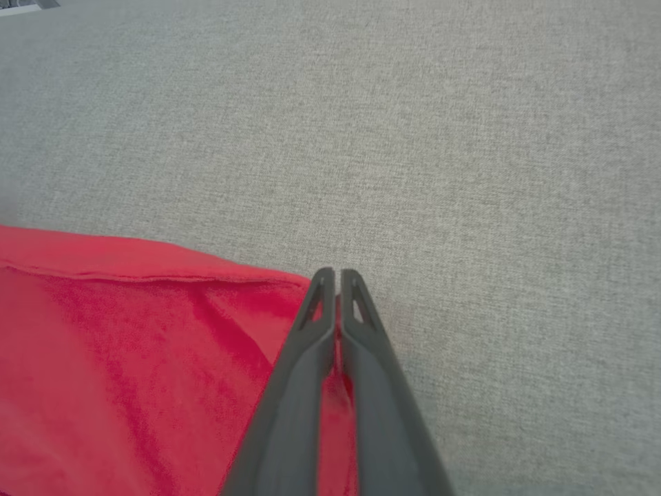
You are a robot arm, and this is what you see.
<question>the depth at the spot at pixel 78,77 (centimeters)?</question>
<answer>Approximately 26 cm.</answer>
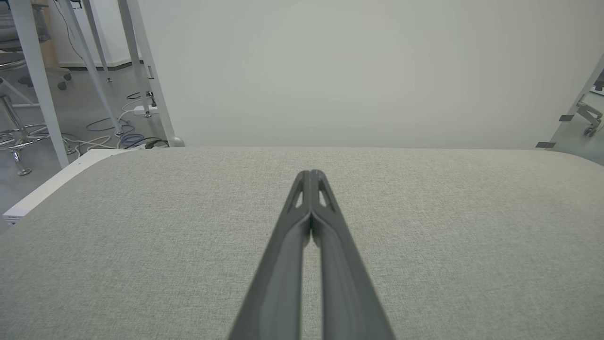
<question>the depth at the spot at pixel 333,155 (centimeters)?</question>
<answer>Approximately 43 cm.</answer>
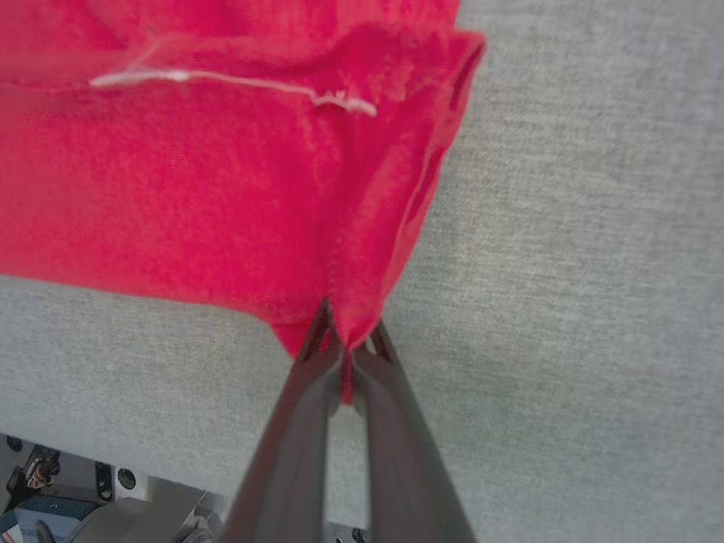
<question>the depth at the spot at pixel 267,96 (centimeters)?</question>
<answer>Approximately 9 cm.</answer>
